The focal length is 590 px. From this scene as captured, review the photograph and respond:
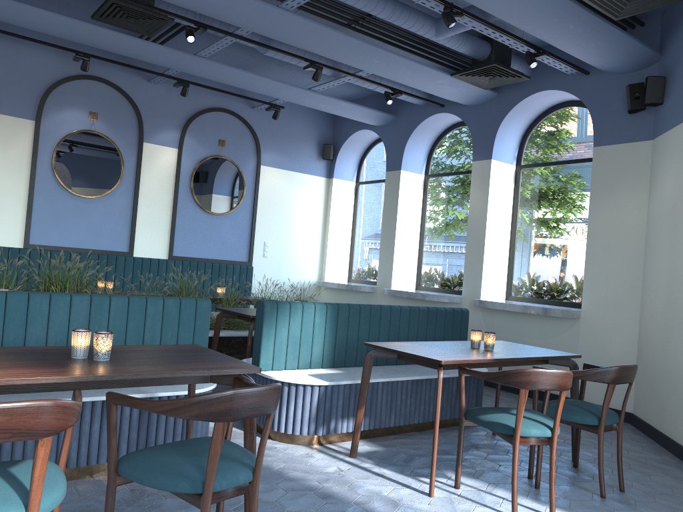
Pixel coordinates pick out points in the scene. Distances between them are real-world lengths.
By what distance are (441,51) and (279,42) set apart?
1.86 metres

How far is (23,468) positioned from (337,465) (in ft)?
6.90

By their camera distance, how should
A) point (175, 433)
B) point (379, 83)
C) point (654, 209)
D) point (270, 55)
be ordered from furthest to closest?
point (379, 83)
point (270, 55)
point (654, 209)
point (175, 433)

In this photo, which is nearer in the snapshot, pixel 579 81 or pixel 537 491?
pixel 537 491

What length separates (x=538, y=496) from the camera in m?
3.44

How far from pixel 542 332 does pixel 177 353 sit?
15.1 feet

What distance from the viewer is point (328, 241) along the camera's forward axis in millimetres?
9636

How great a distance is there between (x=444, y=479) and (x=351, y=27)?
470cm

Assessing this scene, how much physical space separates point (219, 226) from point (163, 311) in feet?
16.2

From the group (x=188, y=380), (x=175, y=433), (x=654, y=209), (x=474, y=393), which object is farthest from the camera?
(x=654, y=209)

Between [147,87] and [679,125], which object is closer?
[679,125]

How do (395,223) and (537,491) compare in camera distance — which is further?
(395,223)

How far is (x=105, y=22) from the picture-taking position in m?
5.82

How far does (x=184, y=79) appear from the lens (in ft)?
25.0

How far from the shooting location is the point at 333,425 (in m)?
4.08

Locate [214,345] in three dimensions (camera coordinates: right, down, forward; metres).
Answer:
(-1.21, 0.85, 5.63)

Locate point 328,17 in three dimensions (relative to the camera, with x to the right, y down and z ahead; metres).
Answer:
(-0.13, -2.47, 6.12)

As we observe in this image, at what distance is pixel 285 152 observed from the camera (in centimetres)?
921

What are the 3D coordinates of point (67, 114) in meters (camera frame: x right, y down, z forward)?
(-3.38, -1.75, 7.30)

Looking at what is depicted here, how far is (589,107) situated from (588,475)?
3841 millimetres

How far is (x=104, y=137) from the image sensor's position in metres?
7.56

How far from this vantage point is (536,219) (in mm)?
7114

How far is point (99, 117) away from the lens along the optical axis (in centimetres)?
753
